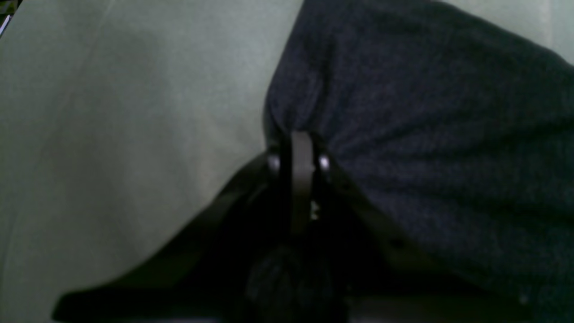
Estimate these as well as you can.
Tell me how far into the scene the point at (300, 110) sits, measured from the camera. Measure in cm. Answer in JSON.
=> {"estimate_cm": 12.0}
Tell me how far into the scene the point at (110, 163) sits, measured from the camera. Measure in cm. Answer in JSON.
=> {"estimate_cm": 12.6}
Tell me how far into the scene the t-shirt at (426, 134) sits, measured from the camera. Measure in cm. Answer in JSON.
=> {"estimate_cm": 11.4}
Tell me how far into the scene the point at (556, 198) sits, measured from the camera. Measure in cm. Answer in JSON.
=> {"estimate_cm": 10.4}
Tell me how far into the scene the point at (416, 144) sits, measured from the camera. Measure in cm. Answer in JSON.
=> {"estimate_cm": 11.3}
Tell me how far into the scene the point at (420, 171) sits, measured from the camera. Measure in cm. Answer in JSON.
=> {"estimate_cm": 11.0}
